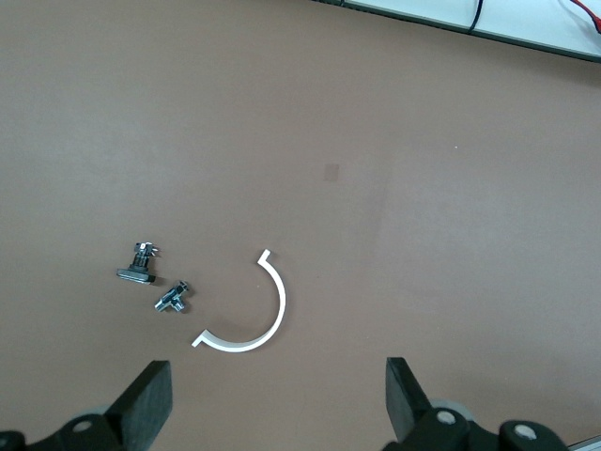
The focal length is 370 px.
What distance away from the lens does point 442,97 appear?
60.8cm

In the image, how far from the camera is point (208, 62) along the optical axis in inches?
23.91

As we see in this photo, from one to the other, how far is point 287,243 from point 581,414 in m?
0.56

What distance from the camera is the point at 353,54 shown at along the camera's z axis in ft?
1.99

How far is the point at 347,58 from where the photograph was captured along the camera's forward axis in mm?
608

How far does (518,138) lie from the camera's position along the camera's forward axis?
607 mm

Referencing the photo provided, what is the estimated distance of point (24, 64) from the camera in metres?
0.61

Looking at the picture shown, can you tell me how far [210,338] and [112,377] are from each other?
0.593 ft

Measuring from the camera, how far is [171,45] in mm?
607

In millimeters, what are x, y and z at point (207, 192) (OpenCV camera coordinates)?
(-160, -62, 606)

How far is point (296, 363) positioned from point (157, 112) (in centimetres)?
47.8

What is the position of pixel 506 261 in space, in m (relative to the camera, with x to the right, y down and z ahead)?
(0.340, 0.054, 0.605)

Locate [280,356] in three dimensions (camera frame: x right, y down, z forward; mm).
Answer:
(-38, 210, 603)

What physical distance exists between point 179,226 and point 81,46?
0.35 metres

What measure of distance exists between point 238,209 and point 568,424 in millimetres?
653

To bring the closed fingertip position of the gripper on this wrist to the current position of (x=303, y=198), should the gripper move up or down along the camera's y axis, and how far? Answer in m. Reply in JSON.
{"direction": "up", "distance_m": 0.113}

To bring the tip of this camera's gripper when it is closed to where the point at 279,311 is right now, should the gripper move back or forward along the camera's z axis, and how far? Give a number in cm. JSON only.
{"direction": "forward", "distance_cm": 43.9}

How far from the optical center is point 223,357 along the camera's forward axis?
0.60m

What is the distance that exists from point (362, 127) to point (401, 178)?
0.11 m

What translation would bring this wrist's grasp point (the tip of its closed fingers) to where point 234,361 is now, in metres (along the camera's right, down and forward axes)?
(-0.104, 0.156, 0.438)

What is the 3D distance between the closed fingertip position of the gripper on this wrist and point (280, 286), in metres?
0.43

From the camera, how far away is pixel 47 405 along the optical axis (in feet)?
1.97
